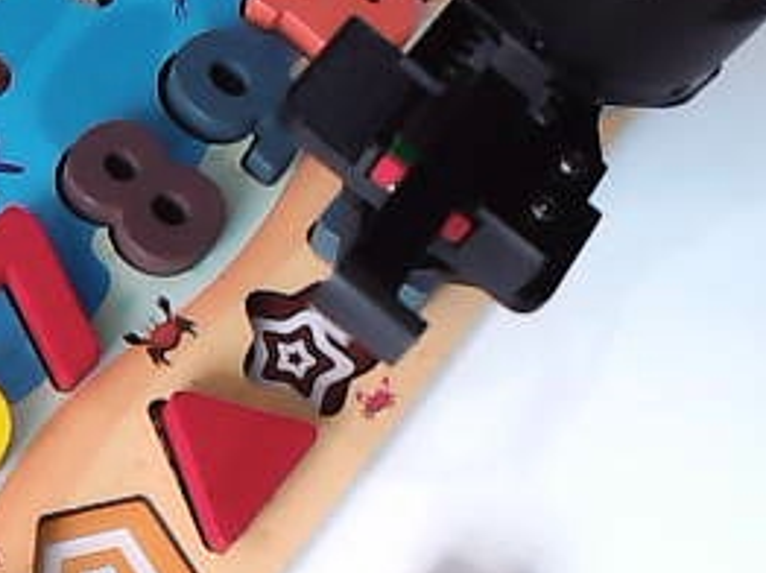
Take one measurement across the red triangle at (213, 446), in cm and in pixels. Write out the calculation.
True span ≈ 3.3 cm
Edge pixels: (165, 408), (274, 496)
Span in the image = √((274 - 165)² + (496 - 408)²) = 140 px
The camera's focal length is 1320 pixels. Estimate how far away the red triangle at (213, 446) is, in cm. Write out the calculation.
Depth = focal length × true span / span in the image = 1320 × 3.3 / 140 = 31.1 cm
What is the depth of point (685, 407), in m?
0.351
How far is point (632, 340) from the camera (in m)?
0.359
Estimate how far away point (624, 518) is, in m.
0.333
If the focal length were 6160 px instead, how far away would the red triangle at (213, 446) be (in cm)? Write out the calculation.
Depth = focal length × true span / span in the image = 6160 × 3.3 / 140 = 145.2 cm
